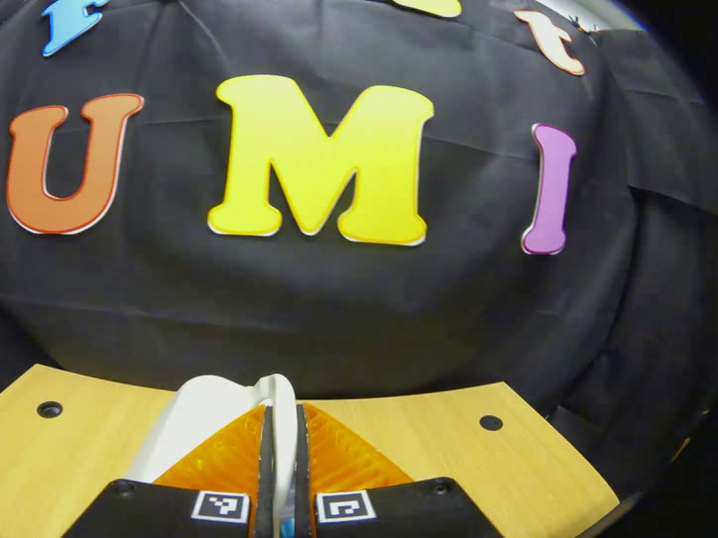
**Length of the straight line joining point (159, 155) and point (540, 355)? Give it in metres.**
About 0.93 metres

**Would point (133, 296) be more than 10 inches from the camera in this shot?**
Yes

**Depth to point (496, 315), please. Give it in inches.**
About 24 inches

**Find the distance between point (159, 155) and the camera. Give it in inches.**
About 15 inches

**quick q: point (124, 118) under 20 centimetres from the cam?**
No

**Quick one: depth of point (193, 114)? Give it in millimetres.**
About 379 millimetres

